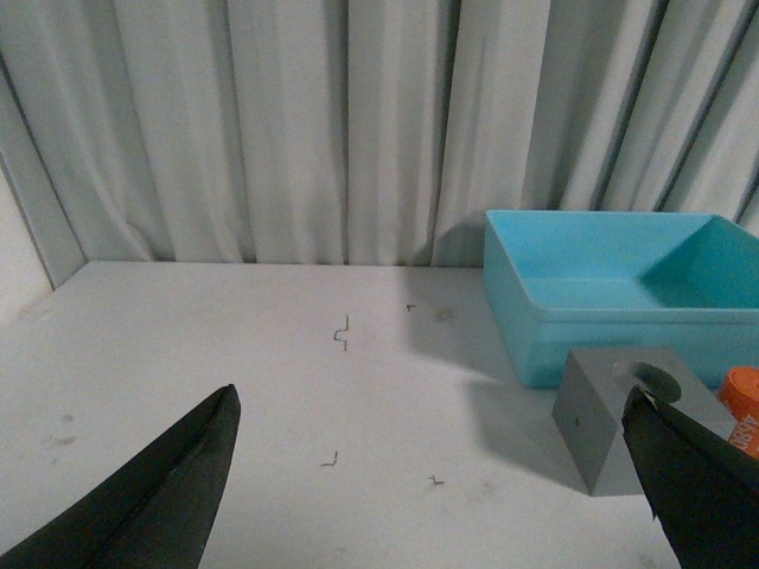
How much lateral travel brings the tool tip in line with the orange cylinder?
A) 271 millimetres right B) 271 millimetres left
A
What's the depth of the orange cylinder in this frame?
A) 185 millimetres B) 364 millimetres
B
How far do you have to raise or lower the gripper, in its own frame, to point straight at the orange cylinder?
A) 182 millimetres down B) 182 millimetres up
A
